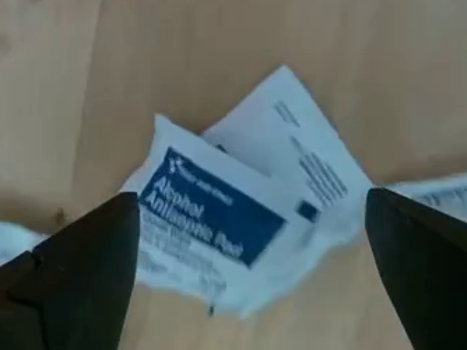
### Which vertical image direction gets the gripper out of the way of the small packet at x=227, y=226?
up

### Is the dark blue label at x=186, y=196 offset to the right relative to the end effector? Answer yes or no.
No

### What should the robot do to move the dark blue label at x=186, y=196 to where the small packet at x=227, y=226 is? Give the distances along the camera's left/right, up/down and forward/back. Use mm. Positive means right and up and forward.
[11, -8, 0]

